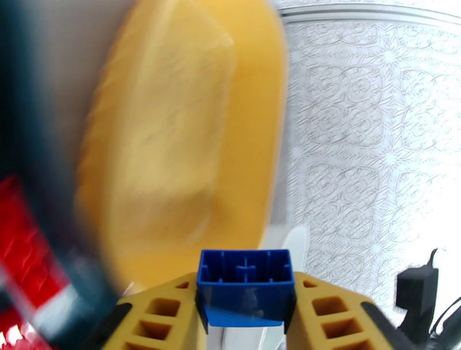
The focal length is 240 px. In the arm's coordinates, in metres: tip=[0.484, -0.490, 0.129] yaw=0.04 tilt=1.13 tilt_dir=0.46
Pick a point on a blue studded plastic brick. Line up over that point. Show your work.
Blue studded plastic brick: at (245, 287)
Spot straight below the gripper: (103, 236)
Offset right in the image ≈ -0.019 m, ignoring height (the point only appears right of the landing spot because of the viewpoint)
Offset up in the image ≈ 0.015 m, ignoring height (the point only appears below the landing spot because of the viewpoint)
Image right, in the arm's axes = (cos(yaw), sin(yaw)) = (cos(0.04), sin(0.04)) = (0.999, 0.040)
Image up, in the arm's axes = (-sin(yaw), cos(yaw)) = (-0.040, 0.999)
Move = offset right * image right + offset up * image up = -0.019 * (0.999, 0.040) + 0.015 * (-0.040, 0.999) = (-0.020, 0.014) m
Goal = tip + move = (0.484, -0.490) + (-0.020, 0.014) = (0.464, -0.476) m
Length of the move = sqrt((-0.020)^2 + 0.014^2) = 0.024 m
Already lined up (within 0.02 m)? 0.024 >= 0.02, so no
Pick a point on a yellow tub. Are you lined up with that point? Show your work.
Yellow tub: at (176, 169)
Spot straight below the gripper: (103, 236)
Offset right in the image ≈ 0.077 m
Offset up in the image ≈ 0.037 m
Image right, in the arm's axes = (cos(yaw), sin(yaw)) = (cos(0.04), sin(0.04)) = (0.999, 0.040)
Image up, in the arm's axes = (-sin(yaw), cos(yaw)) = (-0.040, 0.999)
Move = offset right * image right + offset up * image up = 0.077 * (0.999, 0.040) + 0.037 * (-0.040, 0.999) = (0.075, 0.040) m
Goal = tip + move = (0.484, -0.490) + (0.075, 0.040) = (0.559, -0.450) m
Length of the move = sqrt(0.075^2 + 0.040^2) = 0.085 m
Lined up (within 0.02 m)? 0.085 >= 0.02, so no
